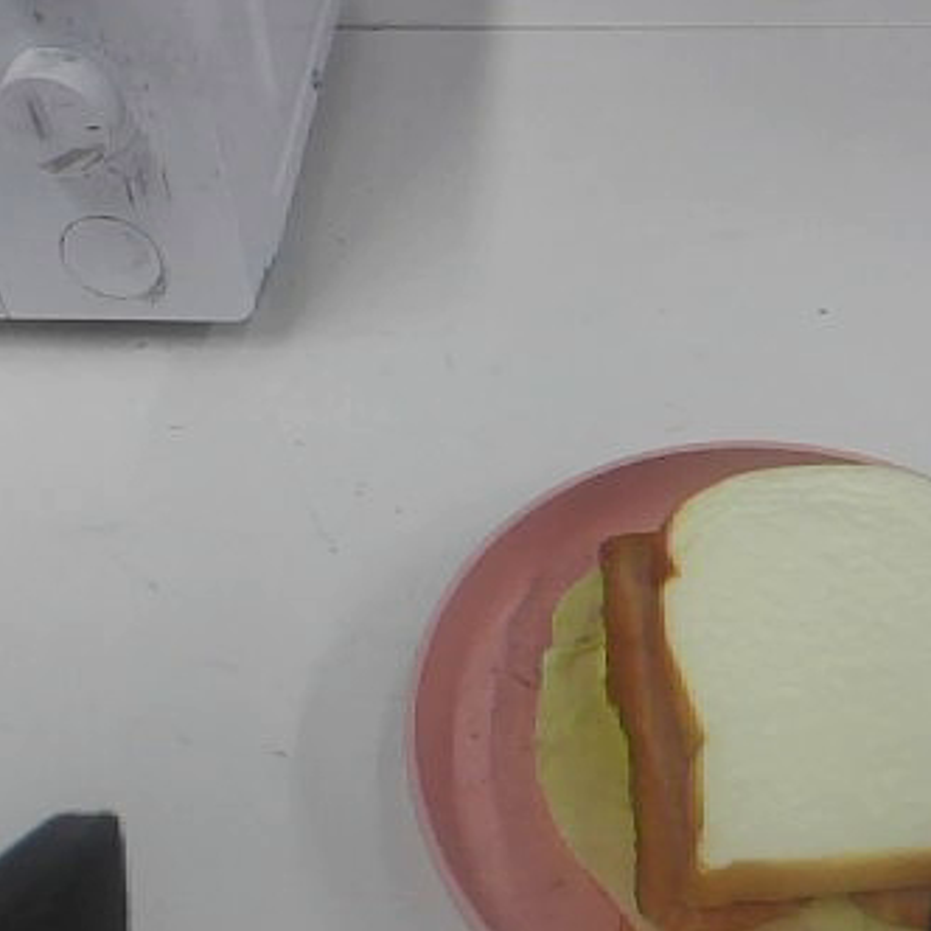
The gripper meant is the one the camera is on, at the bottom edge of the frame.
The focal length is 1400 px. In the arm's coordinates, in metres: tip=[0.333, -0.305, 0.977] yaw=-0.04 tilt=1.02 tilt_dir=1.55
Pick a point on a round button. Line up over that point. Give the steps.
Round button: pixel (110, 256)
Spot straight below the gripper: below the image
Gap right in the image ≈ -0.147 m
Gap up in the image ≈ 0.339 m
Image right, in the arm's axes = (cos(yaw), sin(yaw)) = (cos(-0.04), sin(-0.04)) = (0.999, -0.040)
Image up, in the arm's axes = (-sin(yaw), cos(yaw)) = (0.040, 0.999)
Move = gap right × image right + gap up × image up = -0.147 × (0.999, -0.040) + 0.339 × (0.040, 0.999) = (-0.133, 0.345) m
Target = tip + move = (0.333, -0.305) + (-0.133, 0.345) = (0.200, 0.040) m
Distance to move = √((-0.133)² + 0.345²) = 0.370 m
Lined up to begin with (within 0.02 m)? 0.370 ≥ 0.02, so no
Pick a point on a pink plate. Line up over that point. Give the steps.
Pink plate: pixel (525, 895)
Spot straight below the gripper: below the image
Gap right in the image ≈ 0.000 m
Gap up in the image ≈ 0.107 m
Image right, in the arm's axes = (cos(yaw), sin(yaw)) = (cos(-0.04), sin(-0.04)) = (0.999, -0.040)
Image up, in the arm's axes = (-sin(yaw), cos(yaw)) = (0.040, 0.999)
Move = gap right × image right + gap up × image up = 0.000 × (0.999, -0.040) + 0.107 × (0.040, 0.999) = (0.004, 0.107) m
Target = tip + move = (0.333, -0.305) + (0.004, 0.107) = (0.337, -0.198) m
Distance to move = √(0.004² + 0.107²) = 0.107 m
Lined up to begin with (within 0.02 m)? 0.107 ≥ 0.02, so no
